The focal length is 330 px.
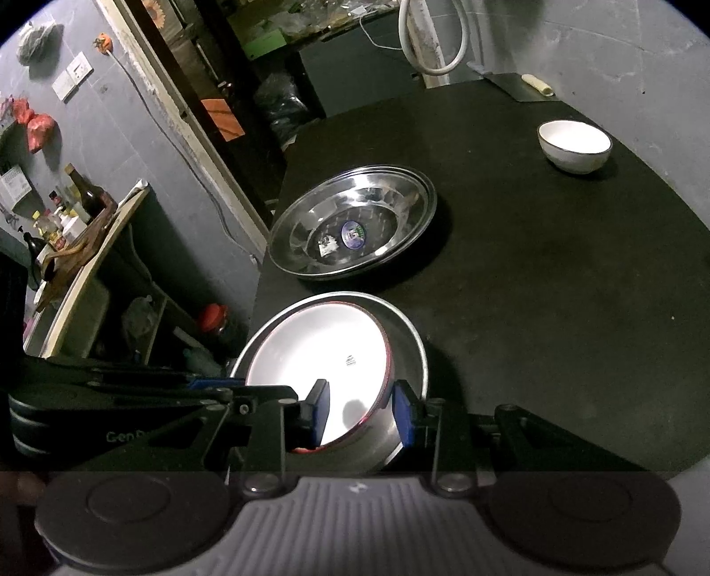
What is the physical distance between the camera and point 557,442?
0.214 feet

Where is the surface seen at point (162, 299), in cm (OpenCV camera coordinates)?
(-75.3, -2.2, 109.3)

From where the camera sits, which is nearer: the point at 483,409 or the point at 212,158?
the point at 483,409

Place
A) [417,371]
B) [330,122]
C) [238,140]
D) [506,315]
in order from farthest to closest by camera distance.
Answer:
[238,140] > [330,122] > [506,315] > [417,371]

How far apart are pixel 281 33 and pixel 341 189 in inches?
70.97

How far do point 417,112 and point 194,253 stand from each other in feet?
3.199

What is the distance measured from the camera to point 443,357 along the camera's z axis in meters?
0.215

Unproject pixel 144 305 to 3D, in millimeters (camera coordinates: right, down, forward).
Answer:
(-798, -2, 1034)

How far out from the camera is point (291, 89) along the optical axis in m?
1.531

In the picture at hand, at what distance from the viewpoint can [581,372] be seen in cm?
17.1

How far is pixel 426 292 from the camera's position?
25.2 cm

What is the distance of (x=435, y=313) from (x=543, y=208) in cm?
15.3

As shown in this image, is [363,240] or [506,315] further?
[363,240]

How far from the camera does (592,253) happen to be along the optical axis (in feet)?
0.712

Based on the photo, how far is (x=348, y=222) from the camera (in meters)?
0.326

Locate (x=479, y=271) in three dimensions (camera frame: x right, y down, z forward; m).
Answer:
(0.095, -0.027, 0.247)

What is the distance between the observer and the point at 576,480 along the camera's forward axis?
0.047 metres

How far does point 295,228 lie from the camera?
329 millimetres

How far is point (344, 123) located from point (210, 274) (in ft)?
2.956

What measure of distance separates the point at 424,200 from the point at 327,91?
1.084 m

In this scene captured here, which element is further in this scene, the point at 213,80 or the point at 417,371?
the point at 213,80

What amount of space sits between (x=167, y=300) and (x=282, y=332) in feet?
3.780

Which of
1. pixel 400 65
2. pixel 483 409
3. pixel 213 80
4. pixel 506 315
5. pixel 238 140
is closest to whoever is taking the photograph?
pixel 483 409
